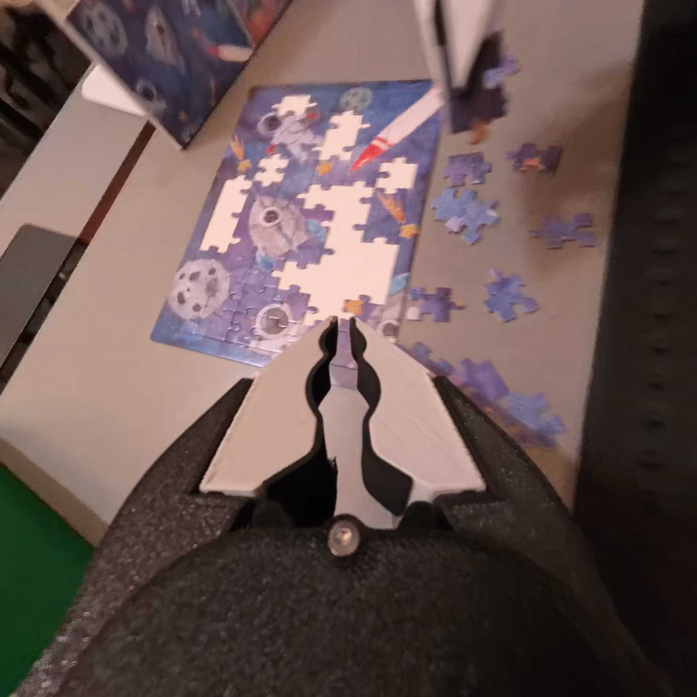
<question>In this photo, does the spot at pixel <649, 324> lie less than 0.1m from the point the shot was taken from? (Y/N)</question>
<answer>N.</answer>
<question>As seen in the photo, which lies farther from the camera: the spot at pixel <3, 205> or the spot at pixel <600, 614>?</question>
<answer>spot at pixel <3, 205></answer>
<question>Camera distance of the spot at pixel <397, 350>? Report lengths in meters.</question>
<answer>0.109</answer>
<question>Distance from camera to the spot at pixel <199, 239>: does it exceed 0.4m? (Y/N)</question>
<answer>N.</answer>
<question>how far away is the spot at pixel <573, 151> from the camera in this shot
Report lengths in meters.</question>
<answer>0.230</answer>
<question>What's the z-distance of the spot at pixel <90, 486> from the camera? Report lengths in meters.</question>
<answer>0.237</answer>
